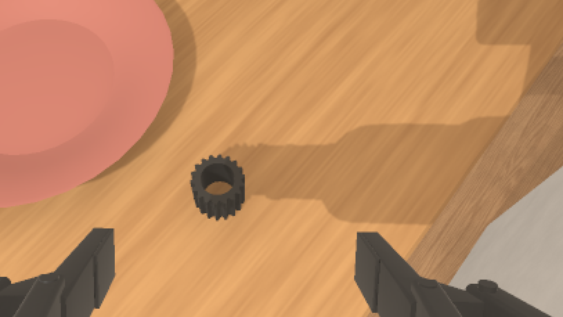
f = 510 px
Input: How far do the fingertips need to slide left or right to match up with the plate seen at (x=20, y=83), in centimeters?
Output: 13.1 cm to the left
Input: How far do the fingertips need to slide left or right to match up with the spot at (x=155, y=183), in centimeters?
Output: 4.3 cm to the left
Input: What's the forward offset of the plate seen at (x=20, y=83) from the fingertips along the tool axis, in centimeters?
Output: roughly 15.0 cm
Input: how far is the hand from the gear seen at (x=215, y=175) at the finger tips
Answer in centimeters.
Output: roughly 10.3 cm
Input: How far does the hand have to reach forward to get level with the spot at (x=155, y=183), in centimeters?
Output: roughly 11.0 cm
